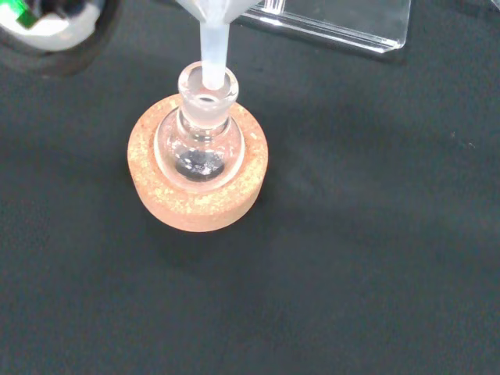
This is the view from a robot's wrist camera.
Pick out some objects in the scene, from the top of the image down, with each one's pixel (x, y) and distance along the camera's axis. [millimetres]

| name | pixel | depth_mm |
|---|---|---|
| clear plastic tray | [380, 26] | 354 |
| glass round-bottom flask | [199, 147] | 245 |
| cork ring stand | [216, 208] | 259 |

